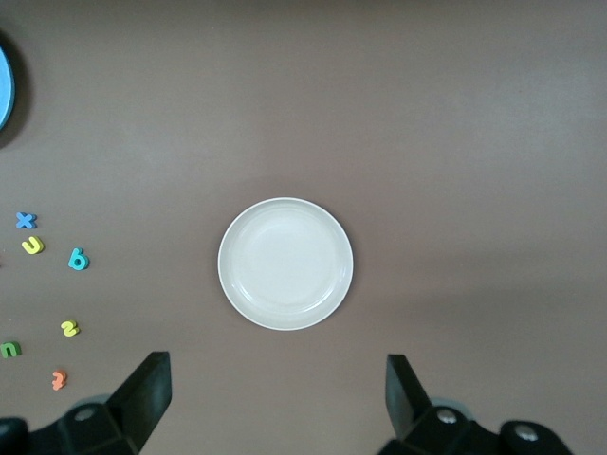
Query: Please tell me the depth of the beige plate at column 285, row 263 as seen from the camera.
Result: 21.9 in.
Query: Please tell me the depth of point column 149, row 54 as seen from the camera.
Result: 21.0 in.
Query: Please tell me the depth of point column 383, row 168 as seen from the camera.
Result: 21.3 in.
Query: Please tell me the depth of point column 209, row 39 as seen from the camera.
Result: 20.8 in.
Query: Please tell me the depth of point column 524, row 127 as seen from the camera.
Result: 20.8 in.
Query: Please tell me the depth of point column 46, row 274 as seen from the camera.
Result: 22.7 in.
